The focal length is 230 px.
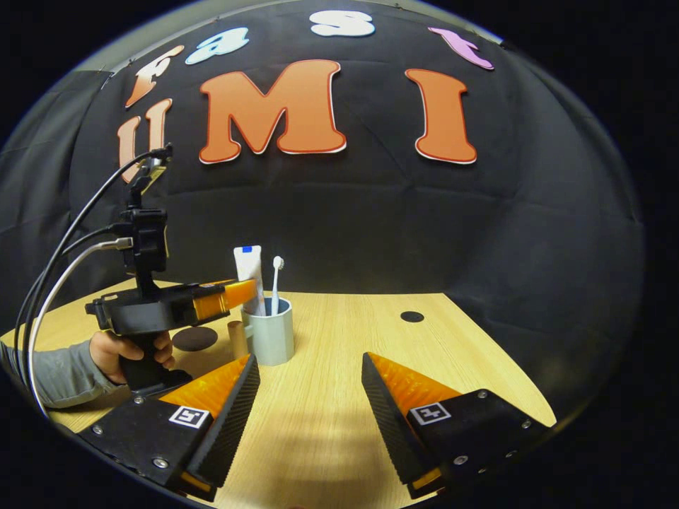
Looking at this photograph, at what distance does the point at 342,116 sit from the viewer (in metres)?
0.417

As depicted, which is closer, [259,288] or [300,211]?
[259,288]

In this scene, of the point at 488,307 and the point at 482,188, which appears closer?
the point at 482,188

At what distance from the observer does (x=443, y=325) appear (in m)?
0.429

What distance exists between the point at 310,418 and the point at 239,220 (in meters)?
0.516

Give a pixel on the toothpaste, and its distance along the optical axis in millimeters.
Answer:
(250, 272), 266 millimeters

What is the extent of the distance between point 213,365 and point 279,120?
0.576 meters

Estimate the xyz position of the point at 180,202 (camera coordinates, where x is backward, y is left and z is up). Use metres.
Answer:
(-0.514, 0.448, 0.176)

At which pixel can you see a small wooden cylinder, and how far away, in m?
(238, 338), 0.253 m

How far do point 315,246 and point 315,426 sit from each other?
17.54 inches

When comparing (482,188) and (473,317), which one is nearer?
(482,188)

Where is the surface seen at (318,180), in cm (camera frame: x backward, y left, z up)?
(-48.6, 4.3, 19.0)

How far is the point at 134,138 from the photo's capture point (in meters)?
0.412

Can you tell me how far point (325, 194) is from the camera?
19.69 inches

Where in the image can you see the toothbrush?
[275, 283]

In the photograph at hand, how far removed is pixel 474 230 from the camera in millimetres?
515

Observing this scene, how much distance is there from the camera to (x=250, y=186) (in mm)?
495

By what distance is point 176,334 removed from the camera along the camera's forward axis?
342 mm

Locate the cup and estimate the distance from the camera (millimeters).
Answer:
[273, 338], 290 millimeters

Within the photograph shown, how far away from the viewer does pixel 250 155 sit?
0.460 metres

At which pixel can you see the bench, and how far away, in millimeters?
[332,396], 246 millimeters

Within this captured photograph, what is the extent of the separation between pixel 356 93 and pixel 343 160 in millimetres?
195

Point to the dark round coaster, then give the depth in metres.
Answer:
[195, 338], 0.342 metres
